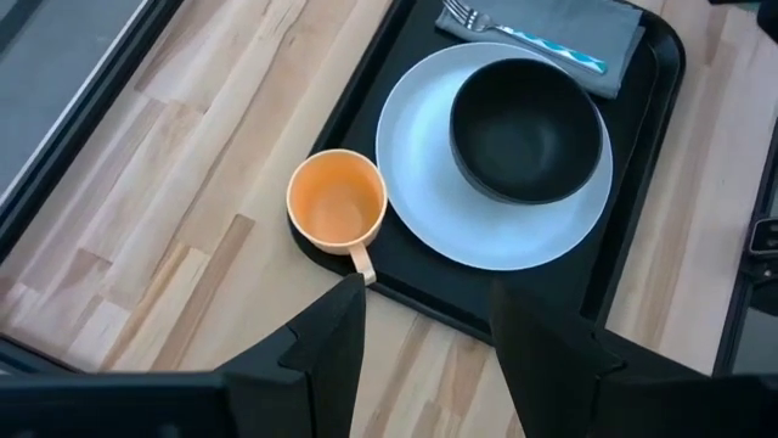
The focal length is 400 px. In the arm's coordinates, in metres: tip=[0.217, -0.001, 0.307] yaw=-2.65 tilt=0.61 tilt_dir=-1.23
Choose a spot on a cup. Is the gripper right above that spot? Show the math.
Cup: at (336, 190)
Where the gripper would land: (371, 317)
Offset right in the picture ≈ -0.039 m
Offset up in the picture ≈ 0.124 m
Picture right, in the arm's axes = (cos(yaw), sin(yaw)) = (cos(-2.65), sin(-2.65)) = (-0.882, -0.472)
Picture up, in the arm's axes = (-sin(yaw), cos(yaw)) = (0.472, -0.882)
Move = offset right · picture right + offset up · picture up = -0.039 · (-0.882, -0.472) + 0.124 · (0.472, -0.882) = (0.093, -0.091) m
New position = tip + move = (0.217, -0.001) + (0.093, -0.091) = (0.310, -0.092) m
Length of the move = √(0.093² + (-0.091)²) = 0.130 m
Lined up (within 0.02 m)? 0.130 ≥ 0.02, so no
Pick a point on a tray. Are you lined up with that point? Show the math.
Tray: at (439, 286)
Where the gripper would land: (371, 317)
Offset right in the picture ≈ 0.072 m
Offset up in the picture ≈ 0.032 m
Picture right, in the arm's axes = (cos(yaw), sin(yaw)) = (cos(-2.65), sin(-2.65)) = (-0.882, -0.472)
Picture up, in the arm's axes = (-sin(yaw), cos(yaw)) = (0.472, -0.882)
Move = offset right · picture right + offset up · picture up = 0.072 · (-0.882, -0.472) + 0.032 · (0.472, -0.882) = (-0.048, -0.062) m
New position = tip + move = (0.217, -0.001) + (-0.048, -0.062) = (0.169, -0.063) m
Length of the move = √((-0.048)² + (-0.062)²) = 0.078 m
Lined up (within 0.02 m)? 0.078 ≥ 0.02, so no
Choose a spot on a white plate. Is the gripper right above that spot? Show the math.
White plate: at (495, 236)
Where the gripper would land: (371, 317)
Offset right in the picture ≈ 0.134 m
Offset up in the picture ≈ 0.086 m
Picture right, in the arm's axes = (cos(yaw), sin(yaw)) = (cos(-2.65), sin(-2.65)) = (-0.882, -0.472)
Picture up, in the arm's axes = (-sin(yaw), cos(yaw)) = (0.472, -0.882)
Move = offset right · picture right + offset up · picture up = 0.134 · (-0.882, -0.472) + 0.086 · (0.472, -0.882) = (-0.078, -0.139) m
New position = tip + move = (0.217, -0.001) + (-0.078, -0.139) = (0.139, -0.140) m
Length of the move = √((-0.078)² + (-0.139)²) = 0.159 m
Lined up (within 0.02 m)? 0.159 ≥ 0.02, so no
